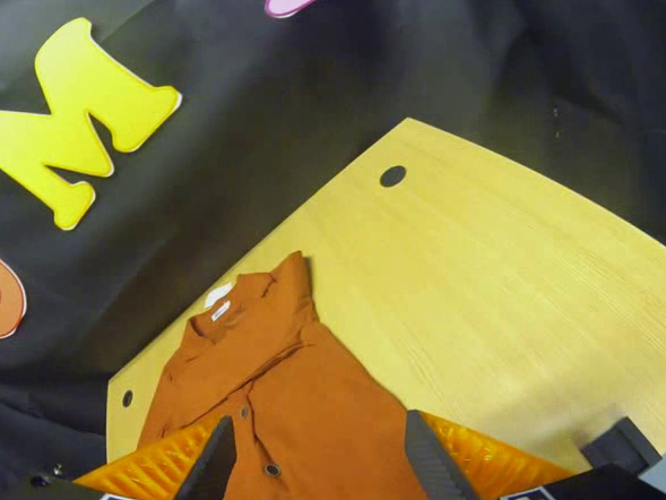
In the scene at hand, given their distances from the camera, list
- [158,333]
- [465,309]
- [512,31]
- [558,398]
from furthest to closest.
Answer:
[158,333]
[512,31]
[465,309]
[558,398]

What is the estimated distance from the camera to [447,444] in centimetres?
11.0

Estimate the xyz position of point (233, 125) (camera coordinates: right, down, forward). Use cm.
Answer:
(-18.2, -26.3, 61.7)

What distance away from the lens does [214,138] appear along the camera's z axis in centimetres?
61.7

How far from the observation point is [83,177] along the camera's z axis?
54.7 cm

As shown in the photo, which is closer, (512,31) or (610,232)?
(610,232)

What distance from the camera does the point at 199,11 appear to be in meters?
0.443

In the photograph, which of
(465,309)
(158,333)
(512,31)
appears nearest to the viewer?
(465,309)

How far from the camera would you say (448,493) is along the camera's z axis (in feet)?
0.281

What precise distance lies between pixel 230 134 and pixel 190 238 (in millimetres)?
262

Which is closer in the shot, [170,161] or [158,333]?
[170,161]

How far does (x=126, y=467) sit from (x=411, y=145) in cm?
73.6

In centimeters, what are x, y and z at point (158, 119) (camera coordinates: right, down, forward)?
(-30.4, -26.4, 54.8)

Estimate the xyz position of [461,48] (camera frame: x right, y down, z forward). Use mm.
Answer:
(275, -483, 620)

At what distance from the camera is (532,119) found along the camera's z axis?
29.60 inches

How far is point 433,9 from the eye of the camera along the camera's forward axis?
552 millimetres

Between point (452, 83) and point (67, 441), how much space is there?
58.35 inches

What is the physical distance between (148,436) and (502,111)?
3.790ft

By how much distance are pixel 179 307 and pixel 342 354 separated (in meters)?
0.510

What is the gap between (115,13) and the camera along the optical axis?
381mm

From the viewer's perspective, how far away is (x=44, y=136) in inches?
18.38

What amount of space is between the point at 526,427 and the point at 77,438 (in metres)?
1.152

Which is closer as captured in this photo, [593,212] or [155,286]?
[593,212]
